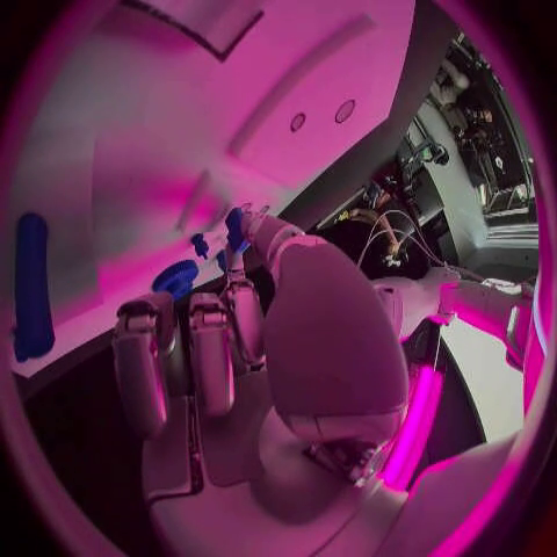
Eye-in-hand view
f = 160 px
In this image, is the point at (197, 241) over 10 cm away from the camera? yep
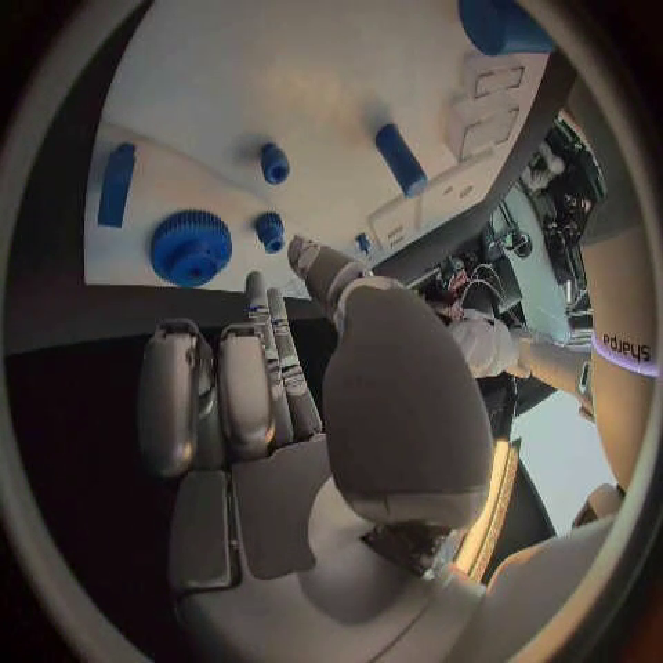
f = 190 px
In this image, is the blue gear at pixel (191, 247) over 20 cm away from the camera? nope
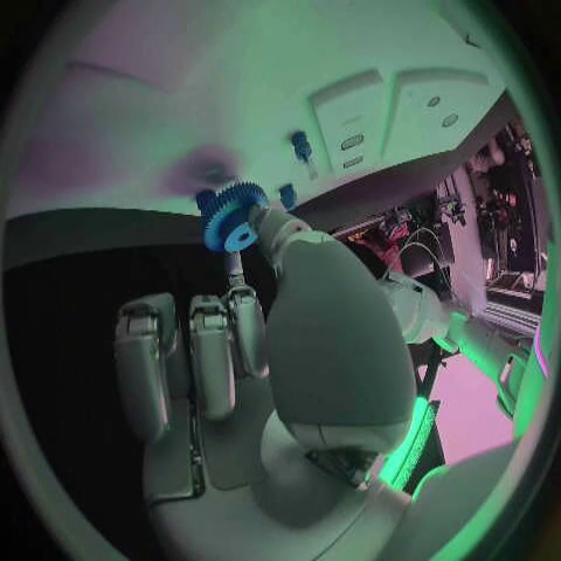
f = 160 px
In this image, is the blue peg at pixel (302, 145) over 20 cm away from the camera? nope
